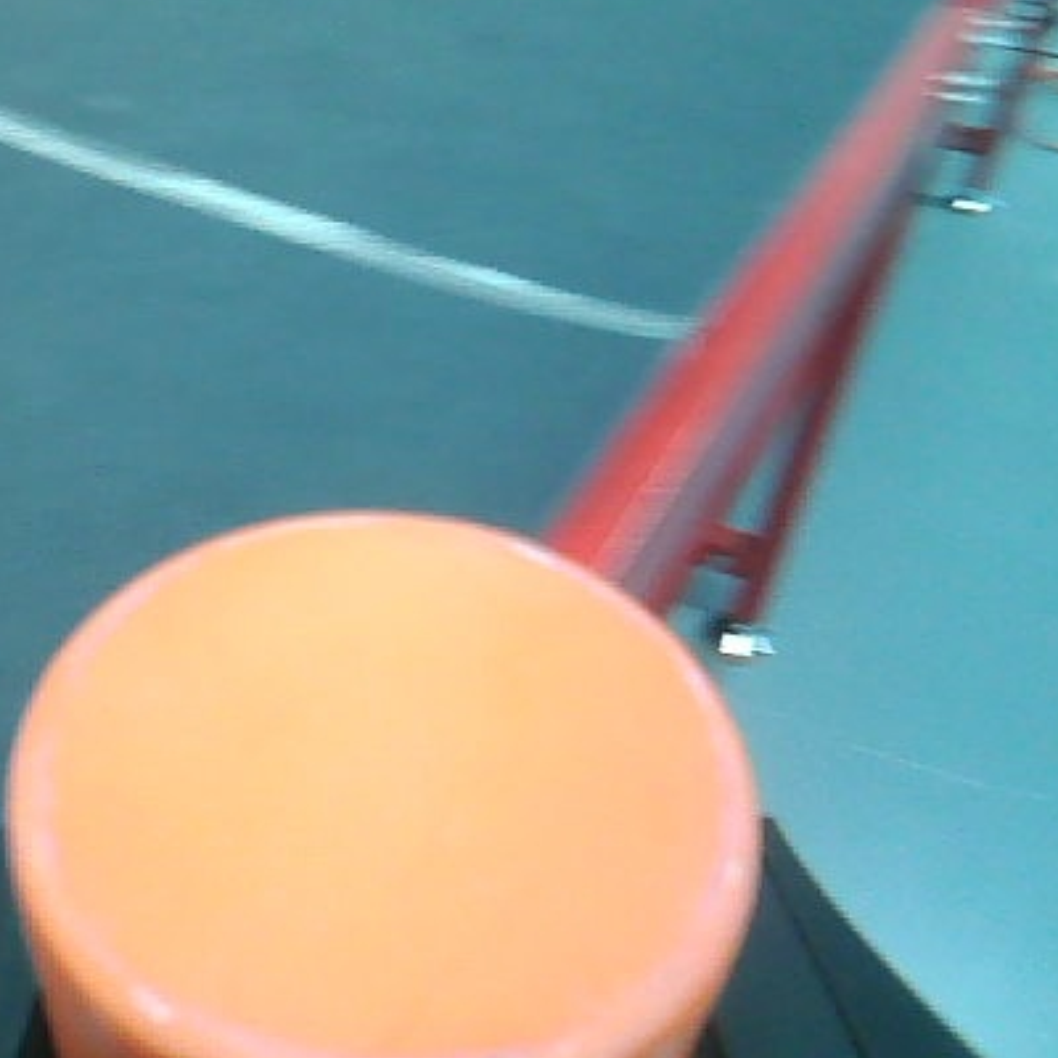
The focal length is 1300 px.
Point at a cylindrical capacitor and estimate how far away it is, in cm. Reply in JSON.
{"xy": [387, 802], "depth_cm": 8.7}
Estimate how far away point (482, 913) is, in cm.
8.1
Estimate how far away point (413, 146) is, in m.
0.819
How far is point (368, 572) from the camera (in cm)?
10.1
